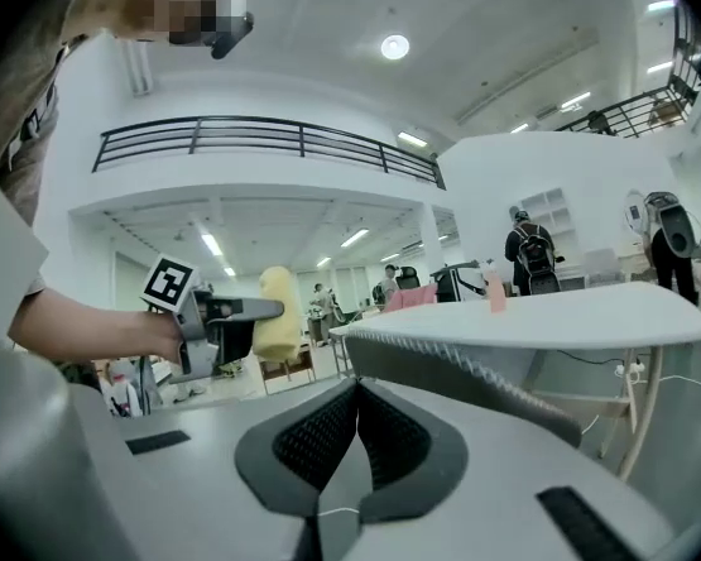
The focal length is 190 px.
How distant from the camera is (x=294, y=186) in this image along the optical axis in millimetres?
2278

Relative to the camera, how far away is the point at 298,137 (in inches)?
99.63

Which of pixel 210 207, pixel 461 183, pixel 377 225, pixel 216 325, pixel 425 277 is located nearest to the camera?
pixel 216 325

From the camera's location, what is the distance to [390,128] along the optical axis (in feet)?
12.329

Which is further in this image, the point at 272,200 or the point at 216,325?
the point at 272,200

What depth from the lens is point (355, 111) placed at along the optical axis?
130.65 inches

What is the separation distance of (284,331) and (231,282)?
21.349 feet

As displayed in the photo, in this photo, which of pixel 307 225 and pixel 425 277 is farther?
pixel 425 277

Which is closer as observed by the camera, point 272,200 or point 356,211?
point 272,200

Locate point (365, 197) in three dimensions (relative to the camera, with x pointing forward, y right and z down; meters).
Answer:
(2.889, 0.233, -1.317)

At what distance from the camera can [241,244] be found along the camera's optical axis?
4.278 metres

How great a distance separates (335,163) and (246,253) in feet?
11.984

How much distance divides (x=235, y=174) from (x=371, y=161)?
2.320m

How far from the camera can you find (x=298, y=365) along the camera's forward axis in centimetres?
227.1

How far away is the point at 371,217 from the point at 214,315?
4.402m

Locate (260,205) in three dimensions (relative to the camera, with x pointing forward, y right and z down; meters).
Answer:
(2.925, -1.499, -1.248)

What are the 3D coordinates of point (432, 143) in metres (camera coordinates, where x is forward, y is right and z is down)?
(5.547, 2.834, -4.852)

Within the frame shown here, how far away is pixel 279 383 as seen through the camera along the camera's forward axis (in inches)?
84.26

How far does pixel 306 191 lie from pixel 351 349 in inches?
101.01

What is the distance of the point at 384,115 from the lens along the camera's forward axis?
11.998 ft

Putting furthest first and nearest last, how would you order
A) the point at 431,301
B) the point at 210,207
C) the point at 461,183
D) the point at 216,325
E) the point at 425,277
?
the point at 425,277
the point at 461,183
the point at 210,207
the point at 431,301
the point at 216,325

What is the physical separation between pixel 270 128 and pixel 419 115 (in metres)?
4.052

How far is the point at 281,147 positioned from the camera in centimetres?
234.2
